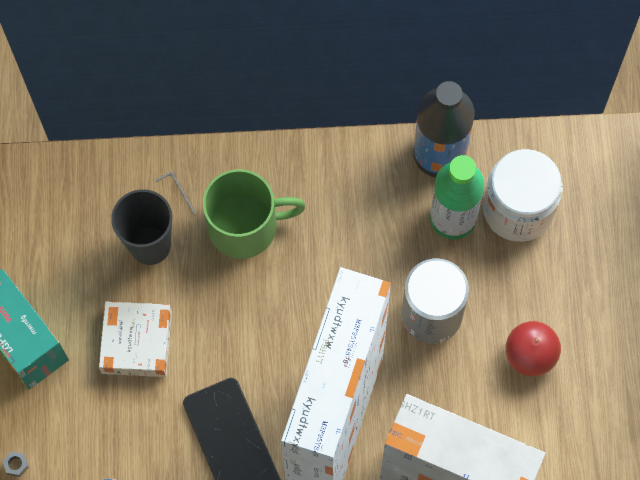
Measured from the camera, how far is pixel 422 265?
2022mm

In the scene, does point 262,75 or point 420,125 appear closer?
point 420,125

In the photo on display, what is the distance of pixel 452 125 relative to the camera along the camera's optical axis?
2038 mm

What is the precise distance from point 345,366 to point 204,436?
0.340m

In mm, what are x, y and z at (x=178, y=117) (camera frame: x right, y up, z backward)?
(-233, 202, -2890)

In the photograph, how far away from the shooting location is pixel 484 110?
2.928 meters

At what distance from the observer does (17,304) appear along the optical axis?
2.041m

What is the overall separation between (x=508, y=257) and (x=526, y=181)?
11.7 cm

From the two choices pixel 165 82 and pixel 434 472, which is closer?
pixel 434 472

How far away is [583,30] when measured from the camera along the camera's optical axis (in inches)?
104.32

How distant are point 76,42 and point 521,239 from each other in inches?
32.26

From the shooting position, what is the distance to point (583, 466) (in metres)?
2.057

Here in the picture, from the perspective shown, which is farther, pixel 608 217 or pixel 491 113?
pixel 491 113

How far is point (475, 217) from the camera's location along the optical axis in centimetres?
210.7

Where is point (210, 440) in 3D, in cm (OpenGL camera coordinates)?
(-12.9, -23.6, -206.2)

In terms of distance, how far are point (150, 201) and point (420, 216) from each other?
0.334 metres

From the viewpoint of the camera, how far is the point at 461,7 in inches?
100.55
